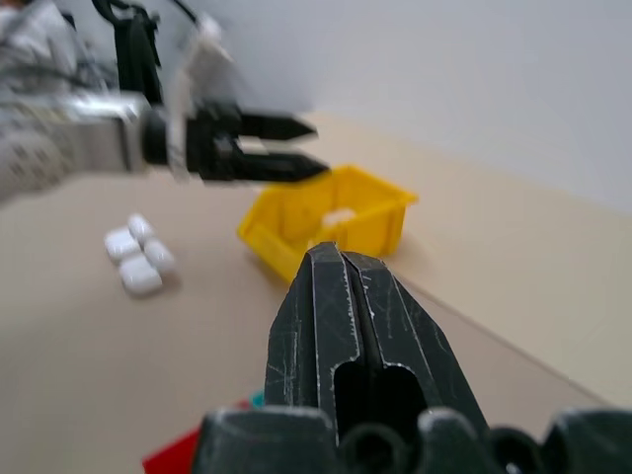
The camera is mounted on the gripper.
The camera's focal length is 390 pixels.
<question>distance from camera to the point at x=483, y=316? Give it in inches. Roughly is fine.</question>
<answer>15 inches</answer>
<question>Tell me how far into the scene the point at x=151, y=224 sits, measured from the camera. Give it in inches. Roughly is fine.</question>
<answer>20 inches</answer>
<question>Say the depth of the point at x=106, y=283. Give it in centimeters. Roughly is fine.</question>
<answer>41 centimeters</answer>
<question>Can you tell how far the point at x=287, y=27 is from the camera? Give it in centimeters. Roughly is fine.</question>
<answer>94 centimeters</answer>
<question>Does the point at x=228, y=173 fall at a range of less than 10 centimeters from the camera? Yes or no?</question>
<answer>No</answer>
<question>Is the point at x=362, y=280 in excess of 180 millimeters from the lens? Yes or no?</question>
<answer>No</answer>
